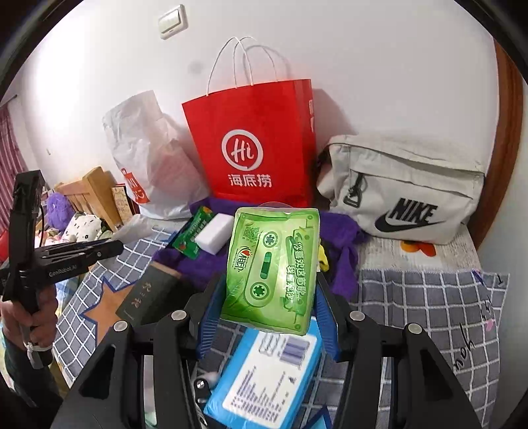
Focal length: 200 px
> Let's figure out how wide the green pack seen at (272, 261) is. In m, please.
around 0.05 m
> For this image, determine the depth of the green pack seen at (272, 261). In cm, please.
around 11 cm
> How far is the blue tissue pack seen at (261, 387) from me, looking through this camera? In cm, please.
around 16 cm
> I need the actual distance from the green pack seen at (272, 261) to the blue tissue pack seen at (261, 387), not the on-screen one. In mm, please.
around 156 mm
